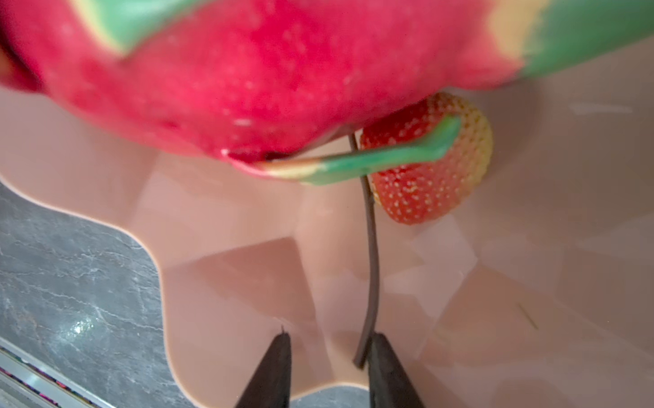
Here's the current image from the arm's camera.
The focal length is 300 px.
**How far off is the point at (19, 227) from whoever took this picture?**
8.9 inches

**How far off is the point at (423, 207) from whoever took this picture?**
3.5 inches

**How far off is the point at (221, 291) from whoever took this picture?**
4.3 inches

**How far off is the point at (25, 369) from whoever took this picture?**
11.6 inches

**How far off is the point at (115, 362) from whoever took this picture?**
9.4 inches

